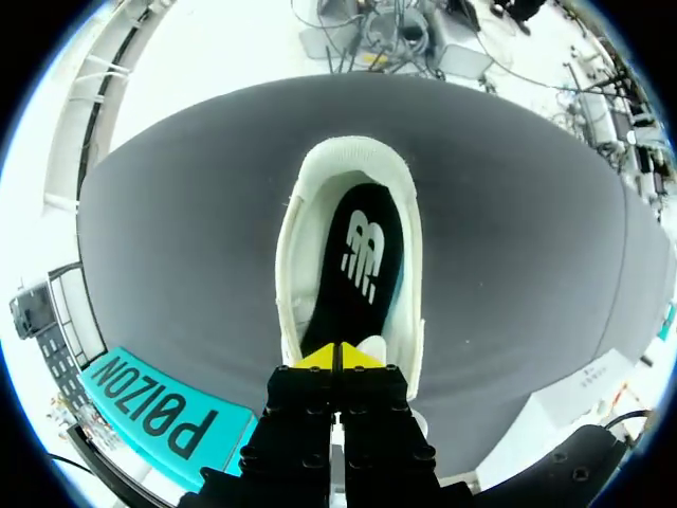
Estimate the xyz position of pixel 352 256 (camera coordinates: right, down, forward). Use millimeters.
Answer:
(9, -2, 147)

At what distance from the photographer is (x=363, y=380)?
80 millimetres

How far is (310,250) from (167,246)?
0.722ft

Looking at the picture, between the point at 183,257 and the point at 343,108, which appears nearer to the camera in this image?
the point at 343,108

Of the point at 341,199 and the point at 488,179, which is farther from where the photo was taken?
the point at 488,179

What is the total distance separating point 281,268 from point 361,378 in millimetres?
69

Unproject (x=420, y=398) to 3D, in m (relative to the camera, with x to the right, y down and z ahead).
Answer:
(0.101, 0.173, 0.227)

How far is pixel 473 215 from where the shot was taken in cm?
18.0

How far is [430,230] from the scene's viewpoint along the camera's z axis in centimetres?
18.8

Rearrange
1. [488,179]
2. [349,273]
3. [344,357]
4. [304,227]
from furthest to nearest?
1. [488,179]
2. [349,273]
3. [304,227]
4. [344,357]

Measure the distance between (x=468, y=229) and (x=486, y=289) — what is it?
2.63 inches

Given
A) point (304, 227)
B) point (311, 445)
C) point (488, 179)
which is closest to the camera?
point (311, 445)

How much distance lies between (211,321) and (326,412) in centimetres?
22.8

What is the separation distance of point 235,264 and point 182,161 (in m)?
0.144

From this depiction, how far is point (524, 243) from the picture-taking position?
0.178 meters

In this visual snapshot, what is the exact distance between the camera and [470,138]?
0.165 meters

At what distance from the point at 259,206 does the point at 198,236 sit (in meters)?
0.086

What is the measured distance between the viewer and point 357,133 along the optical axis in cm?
17.7

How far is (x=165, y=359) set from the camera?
10.51 inches

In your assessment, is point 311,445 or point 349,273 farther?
point 349,273

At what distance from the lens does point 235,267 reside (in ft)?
0.703

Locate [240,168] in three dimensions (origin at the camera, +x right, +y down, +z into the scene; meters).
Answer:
(-0.098, -0.090, 0.193)

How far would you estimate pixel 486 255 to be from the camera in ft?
0.610
